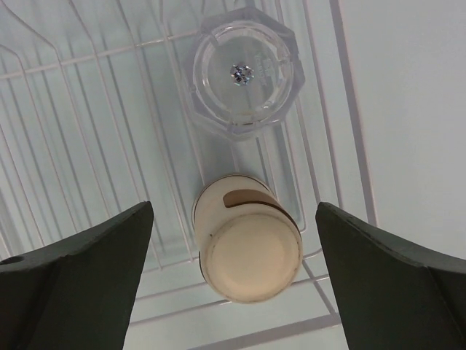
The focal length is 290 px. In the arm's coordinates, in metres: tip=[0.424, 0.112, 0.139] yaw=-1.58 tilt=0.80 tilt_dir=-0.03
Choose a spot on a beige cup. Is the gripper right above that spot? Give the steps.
Beige cup: at (248, 240)
Spot straight below the gripper: (233, 197)
Gap right in the picture ~ 0.008 m
Gap up in the picture ~ -0.023 m
Picture right, in the arm's axes = (cos(yaw), sin(yaw)) = (cos(-1.58), sin(-1.58)) = (-0.009, -1.000)
Picture up, in the arm's axes = (-sin(yaw), cos(yaw)) = (1.000, -0.009)
Move = gap right * picture right + gap up * picture up = 0.008 * (-0.009, -1.000) + (-0.023) * (1.000, -0.009) = (-0.023, -0.008) m
Target = tip + move = (0.424, 0.112) + (-0.023, -0.008) = (0.401, 0.104) m
Length of the move = sqrt((-0.023)**2 + (-0.008)**2) = 0.024 m
Lined up (within 0.02 m)? 0.024 >= 0.02, so no
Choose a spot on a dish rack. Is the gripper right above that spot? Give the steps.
Dish rack: at (100, 138)
Spot straight below the gripper: (233, 197)
Gap right in the picture ~ -0.120 m
Gap up in the picture ~ 0.044 m
Picture right, in the arm's axes = (cos(yaw), sin(yaw)) = (cos(-1.58), sin(-1.58)) = (-0.009, -1.000)
Picture up, in the arm's axes = (-sin(yaw), cos(yaw)) = (1.000, -0.009)
Move = gap right * picture right + gap up * picture up = -0.120 * (-0.009, -1.000) + 0.044 * (1.000, -0.009) = (0.045, 0.120) m
Target = tip + move = (0.424, 0.112) + (0.045, 0.120) = (0.469, 0.232) m
Length of the move = sqrt(0.045**2 + 0.120**2) = 0.128 m
Lined up (within 0.02 m)? 0.128 >= 0.02, so no
